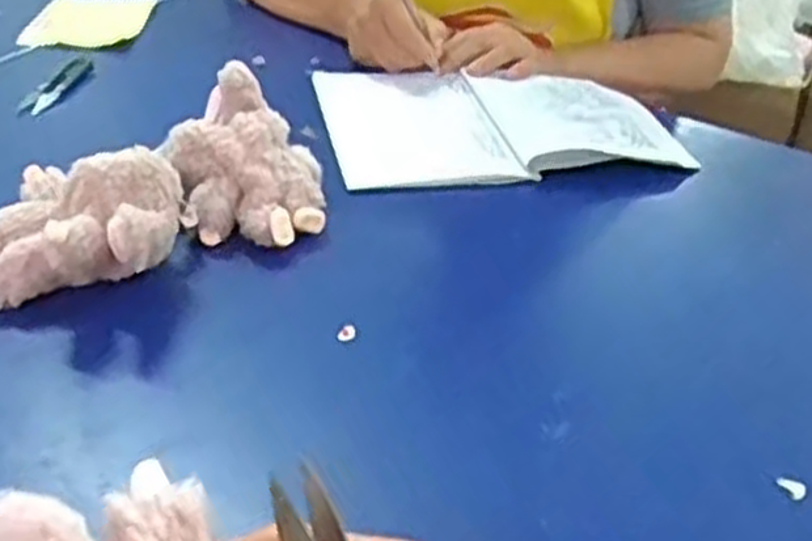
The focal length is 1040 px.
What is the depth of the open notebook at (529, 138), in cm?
82.9
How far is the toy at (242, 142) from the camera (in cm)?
68.7
